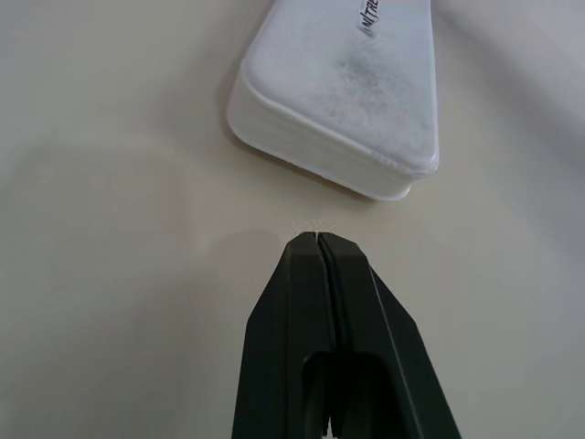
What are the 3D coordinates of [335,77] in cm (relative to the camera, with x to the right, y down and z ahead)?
(1.5, -5.2, 12.9)

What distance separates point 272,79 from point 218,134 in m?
0.035

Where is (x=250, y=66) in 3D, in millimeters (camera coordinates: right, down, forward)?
(-14, -52, 120)

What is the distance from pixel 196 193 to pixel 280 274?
0.065 m

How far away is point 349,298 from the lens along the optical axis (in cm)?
6.3

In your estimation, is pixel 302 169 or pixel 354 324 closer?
pixel 354 324

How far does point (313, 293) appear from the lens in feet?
0.214

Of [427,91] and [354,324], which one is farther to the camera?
[427,91]

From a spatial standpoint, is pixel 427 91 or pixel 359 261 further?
pixel 427 91

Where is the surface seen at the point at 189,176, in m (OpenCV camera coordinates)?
(-0.037, -0.016, 0.129)

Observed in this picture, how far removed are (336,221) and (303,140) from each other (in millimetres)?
37

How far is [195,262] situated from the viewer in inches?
4.44

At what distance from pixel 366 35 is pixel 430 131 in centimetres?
4.9

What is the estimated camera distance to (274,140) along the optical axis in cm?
12.9

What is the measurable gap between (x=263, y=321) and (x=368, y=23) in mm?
140

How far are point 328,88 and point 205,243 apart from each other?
68mm

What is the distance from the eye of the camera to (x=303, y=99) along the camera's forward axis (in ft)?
0.393

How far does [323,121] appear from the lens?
0.394 ft

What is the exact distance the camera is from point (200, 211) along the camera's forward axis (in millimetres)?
124

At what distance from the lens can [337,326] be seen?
6.0 cm

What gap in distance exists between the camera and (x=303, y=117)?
0.392 ft
